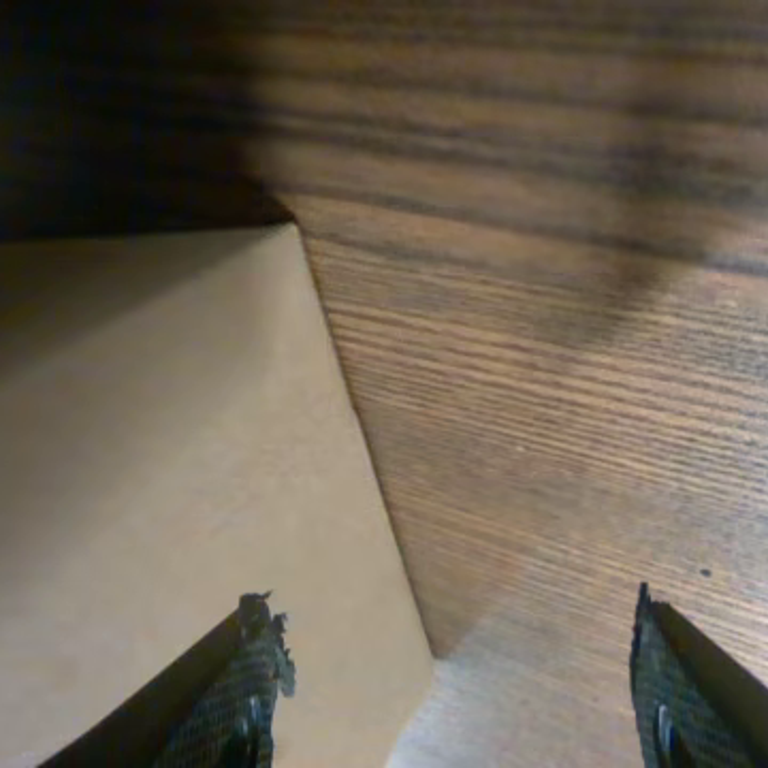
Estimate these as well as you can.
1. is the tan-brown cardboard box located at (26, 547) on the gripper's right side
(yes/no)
no
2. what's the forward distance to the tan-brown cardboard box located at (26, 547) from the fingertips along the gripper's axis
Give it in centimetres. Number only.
0.5
